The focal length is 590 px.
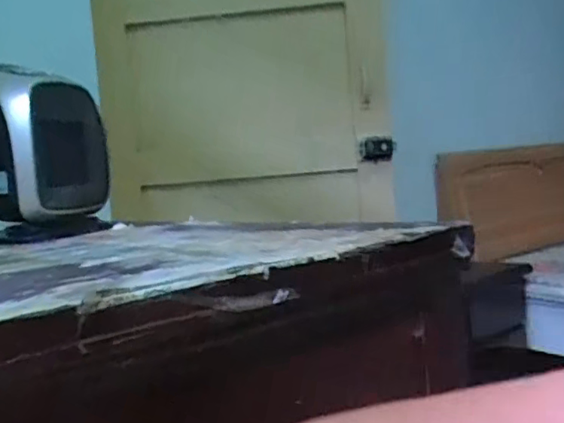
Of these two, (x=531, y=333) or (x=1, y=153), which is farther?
(x=531, y=333)

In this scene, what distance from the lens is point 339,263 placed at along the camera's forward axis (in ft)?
1.443

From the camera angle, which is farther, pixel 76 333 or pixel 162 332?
pixel 162 332

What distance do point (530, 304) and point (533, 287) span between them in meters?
0.072

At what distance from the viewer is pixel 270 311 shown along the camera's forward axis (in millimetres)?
400

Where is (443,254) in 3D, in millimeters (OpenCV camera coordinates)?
(139, 37, 522)

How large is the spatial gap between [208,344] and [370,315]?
0.162m

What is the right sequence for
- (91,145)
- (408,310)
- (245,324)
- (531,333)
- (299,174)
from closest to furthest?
(245,324) < (408,310) < (91,145) < (299,174) < (531,333)

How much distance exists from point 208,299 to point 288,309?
7.1 centimetres

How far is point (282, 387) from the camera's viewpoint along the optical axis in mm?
424

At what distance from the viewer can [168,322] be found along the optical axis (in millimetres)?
350

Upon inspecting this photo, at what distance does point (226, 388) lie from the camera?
38.9 centimetres

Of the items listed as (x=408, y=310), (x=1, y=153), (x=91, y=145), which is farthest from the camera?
(x=91, y=145)

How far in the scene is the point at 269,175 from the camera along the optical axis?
6.081 feet

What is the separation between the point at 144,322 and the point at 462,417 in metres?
0.177

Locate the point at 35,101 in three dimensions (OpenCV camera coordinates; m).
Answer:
(-0.369, -0.164, 0.866)

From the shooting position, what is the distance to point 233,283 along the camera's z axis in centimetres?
37.9

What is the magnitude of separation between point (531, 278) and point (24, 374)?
7.138 feet

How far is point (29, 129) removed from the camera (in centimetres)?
83.3

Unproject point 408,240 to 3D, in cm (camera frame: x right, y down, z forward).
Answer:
(10.3, 2.4, 49.3)

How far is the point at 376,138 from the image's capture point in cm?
179.2

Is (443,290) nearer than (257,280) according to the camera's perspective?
No
